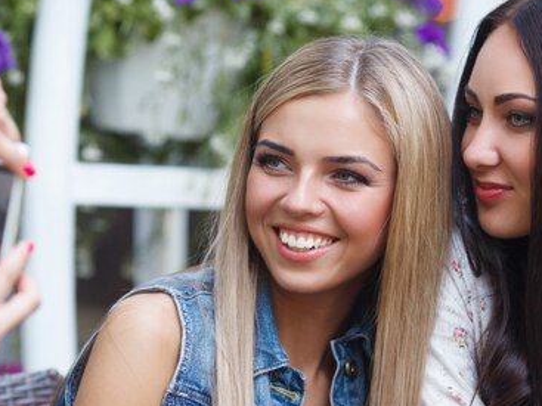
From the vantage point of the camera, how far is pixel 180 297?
1.89 m

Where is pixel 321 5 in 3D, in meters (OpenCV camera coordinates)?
(0.10, -0.39, 2.53)

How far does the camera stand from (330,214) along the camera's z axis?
6.18 ft

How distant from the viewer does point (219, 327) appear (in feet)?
6.25

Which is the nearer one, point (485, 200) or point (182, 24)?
point (485, 200)

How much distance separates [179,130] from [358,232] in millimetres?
702

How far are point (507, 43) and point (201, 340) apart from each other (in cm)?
64

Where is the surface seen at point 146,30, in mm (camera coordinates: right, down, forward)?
(-233, -324, 2406)

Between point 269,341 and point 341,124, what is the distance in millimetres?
354

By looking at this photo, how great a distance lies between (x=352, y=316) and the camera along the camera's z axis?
6.83 feet

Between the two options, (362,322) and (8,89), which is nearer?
(362,322)

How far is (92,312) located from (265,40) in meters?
0.93

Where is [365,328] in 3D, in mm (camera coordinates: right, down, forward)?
(151, 200, 2035)

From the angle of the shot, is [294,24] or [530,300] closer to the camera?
[530,300]

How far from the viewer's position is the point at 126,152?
2545 millimetres

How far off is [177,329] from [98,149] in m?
0.73

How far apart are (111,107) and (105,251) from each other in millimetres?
469

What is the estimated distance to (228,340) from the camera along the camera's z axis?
1.90 meters

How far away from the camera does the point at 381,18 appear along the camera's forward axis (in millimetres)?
2663

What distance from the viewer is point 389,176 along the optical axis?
6.28ft

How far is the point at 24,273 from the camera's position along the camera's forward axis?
1228 mm
